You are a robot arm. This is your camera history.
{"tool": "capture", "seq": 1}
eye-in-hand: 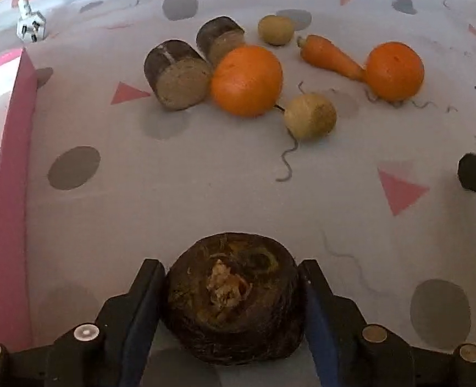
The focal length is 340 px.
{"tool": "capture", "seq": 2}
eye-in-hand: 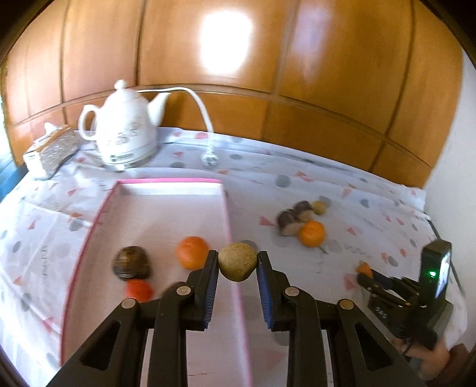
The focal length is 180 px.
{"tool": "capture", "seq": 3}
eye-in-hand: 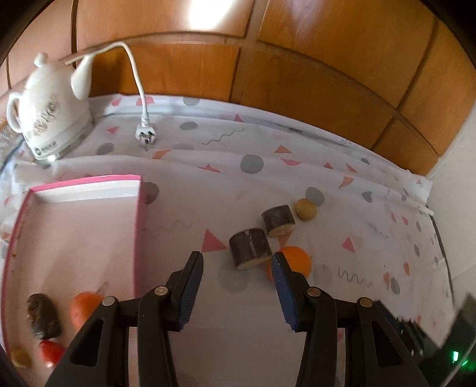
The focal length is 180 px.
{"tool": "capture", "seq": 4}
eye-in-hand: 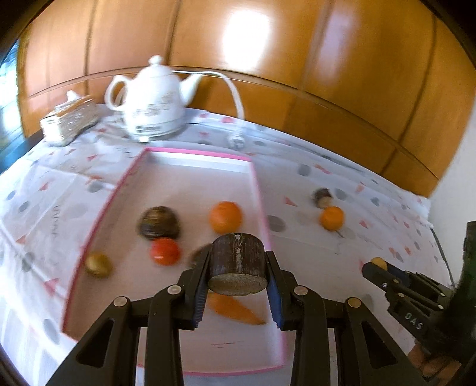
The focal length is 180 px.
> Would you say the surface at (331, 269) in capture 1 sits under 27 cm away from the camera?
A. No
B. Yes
B
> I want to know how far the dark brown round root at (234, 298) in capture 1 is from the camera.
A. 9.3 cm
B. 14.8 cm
A
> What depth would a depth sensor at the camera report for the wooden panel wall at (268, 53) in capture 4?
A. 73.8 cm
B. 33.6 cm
B
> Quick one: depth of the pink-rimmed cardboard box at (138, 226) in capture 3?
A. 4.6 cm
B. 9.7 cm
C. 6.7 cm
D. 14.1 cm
D
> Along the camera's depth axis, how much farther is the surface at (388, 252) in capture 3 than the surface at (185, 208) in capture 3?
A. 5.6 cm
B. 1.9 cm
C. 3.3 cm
C
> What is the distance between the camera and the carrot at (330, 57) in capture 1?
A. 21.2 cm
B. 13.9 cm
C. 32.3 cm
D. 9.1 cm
A
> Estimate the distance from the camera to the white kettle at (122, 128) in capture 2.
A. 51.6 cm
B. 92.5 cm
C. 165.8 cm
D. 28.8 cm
D
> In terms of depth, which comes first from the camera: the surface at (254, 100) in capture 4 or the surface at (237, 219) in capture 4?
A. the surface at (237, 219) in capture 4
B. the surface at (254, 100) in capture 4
A
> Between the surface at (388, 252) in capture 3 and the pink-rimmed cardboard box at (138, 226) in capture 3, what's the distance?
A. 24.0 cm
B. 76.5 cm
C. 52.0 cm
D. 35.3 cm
D
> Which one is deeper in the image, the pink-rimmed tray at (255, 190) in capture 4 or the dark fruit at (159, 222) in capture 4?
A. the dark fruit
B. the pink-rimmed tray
B
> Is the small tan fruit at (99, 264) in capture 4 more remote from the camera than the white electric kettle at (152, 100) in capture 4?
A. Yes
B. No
B
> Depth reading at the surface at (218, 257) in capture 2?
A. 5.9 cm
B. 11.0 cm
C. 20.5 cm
B
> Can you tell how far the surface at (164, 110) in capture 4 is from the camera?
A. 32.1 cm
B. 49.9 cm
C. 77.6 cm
A
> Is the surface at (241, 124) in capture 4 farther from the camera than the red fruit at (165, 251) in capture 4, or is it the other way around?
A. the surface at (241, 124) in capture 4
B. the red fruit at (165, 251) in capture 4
A
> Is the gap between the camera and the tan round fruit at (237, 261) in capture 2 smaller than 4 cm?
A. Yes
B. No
B
